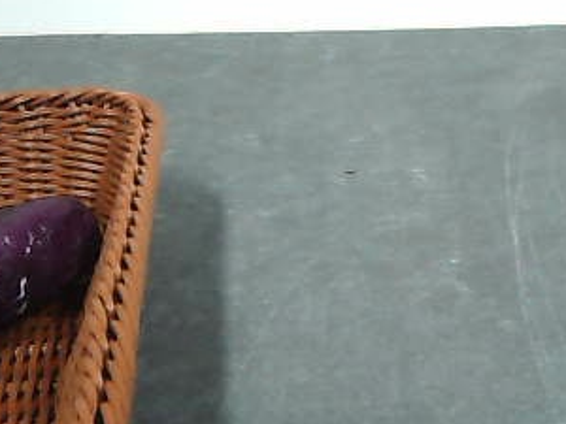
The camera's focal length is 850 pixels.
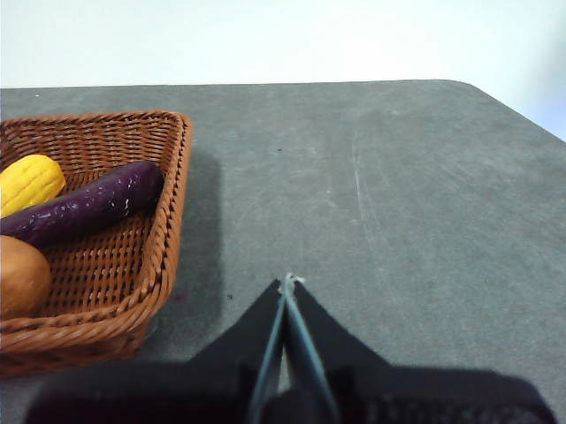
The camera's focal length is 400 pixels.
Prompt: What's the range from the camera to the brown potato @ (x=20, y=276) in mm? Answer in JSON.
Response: {"estimate_mm": 220}

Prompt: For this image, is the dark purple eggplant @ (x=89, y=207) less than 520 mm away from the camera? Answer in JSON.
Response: {"estimate": true}

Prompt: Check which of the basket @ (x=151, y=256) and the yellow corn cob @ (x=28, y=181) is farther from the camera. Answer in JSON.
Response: {"estimate": "yellow corn cob"}

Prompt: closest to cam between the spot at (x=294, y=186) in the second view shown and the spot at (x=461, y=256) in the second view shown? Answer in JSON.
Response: {"estimate": "spot at (x=461, y=256) in the second view shown"}

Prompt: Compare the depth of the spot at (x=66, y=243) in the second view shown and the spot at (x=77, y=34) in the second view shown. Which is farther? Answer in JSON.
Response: {"estimate": "spot at (x=77, y=34) in the second view shown"}

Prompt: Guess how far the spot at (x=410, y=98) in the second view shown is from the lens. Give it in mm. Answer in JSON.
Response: {"estimate_mm": 674}

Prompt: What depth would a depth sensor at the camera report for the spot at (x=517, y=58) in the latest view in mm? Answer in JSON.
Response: {"estimate_mm": 739}

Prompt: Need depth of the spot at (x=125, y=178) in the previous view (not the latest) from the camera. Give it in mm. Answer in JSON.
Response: {"estimate_mm": 345}

